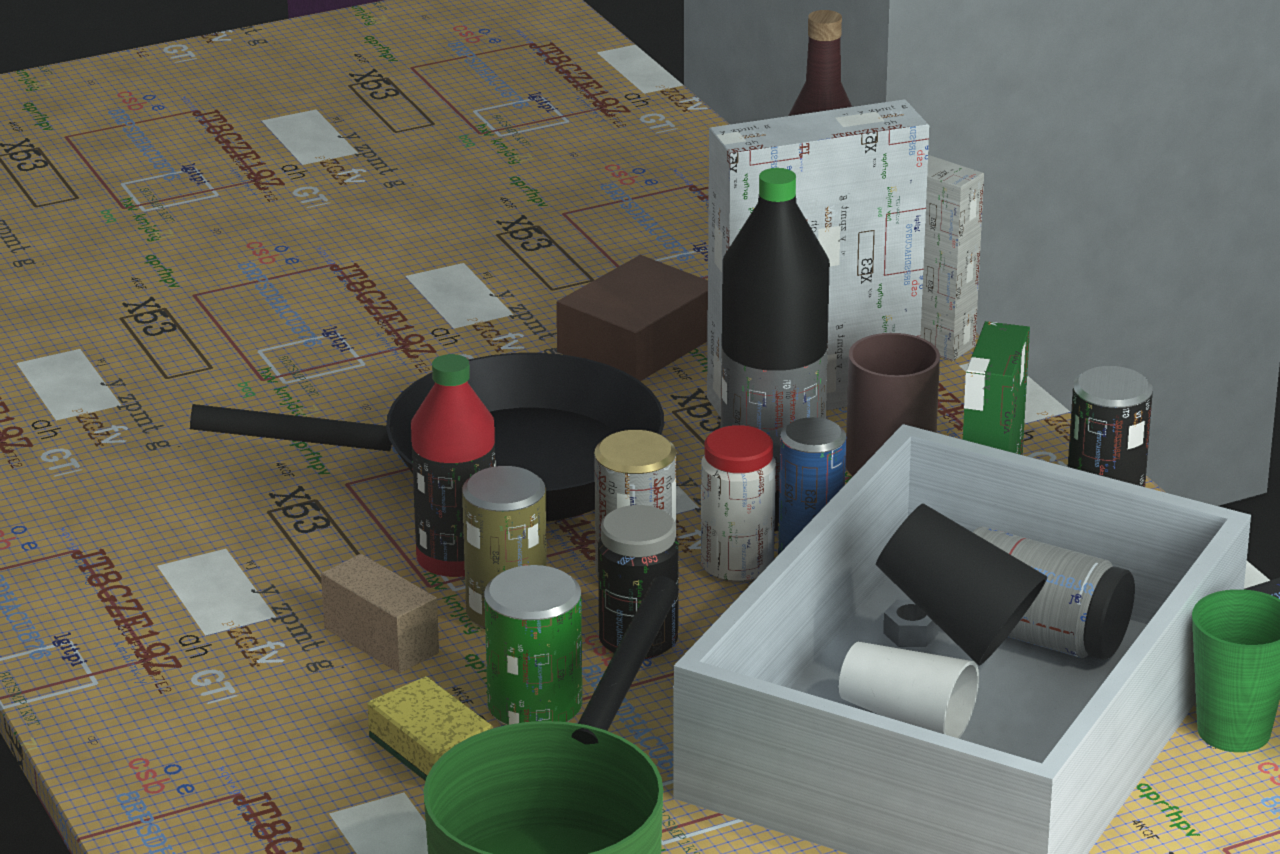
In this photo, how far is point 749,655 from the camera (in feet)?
8.976

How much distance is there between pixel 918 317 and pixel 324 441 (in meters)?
0.538

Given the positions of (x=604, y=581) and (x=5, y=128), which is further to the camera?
(x=5, y=128)

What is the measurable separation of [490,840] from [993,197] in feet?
5.988

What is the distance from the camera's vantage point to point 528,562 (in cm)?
287.0

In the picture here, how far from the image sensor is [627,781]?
2.619 m

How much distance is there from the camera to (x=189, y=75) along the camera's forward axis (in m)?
3.829

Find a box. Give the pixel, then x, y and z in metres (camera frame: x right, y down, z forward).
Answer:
[635,317], at (-0.004, -0.099, 3.249)

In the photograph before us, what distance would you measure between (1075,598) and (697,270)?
29.25 inches

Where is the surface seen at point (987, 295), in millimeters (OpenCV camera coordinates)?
(421, -159, 4369)

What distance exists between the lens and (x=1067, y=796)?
2565 millimetres

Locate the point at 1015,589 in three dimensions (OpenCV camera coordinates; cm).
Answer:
(28.4, 12.3, 272.6)

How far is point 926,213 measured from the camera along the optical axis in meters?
3.234

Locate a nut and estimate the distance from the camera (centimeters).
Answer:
(908, 625), 286.7 centimeters

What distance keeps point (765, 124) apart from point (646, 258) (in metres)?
0.288

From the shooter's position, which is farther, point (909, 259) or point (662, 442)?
point (909, 259)

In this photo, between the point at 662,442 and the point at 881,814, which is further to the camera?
the point at 662,442

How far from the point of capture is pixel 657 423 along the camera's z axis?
3.111 metres

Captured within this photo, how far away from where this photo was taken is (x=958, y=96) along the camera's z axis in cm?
421.0
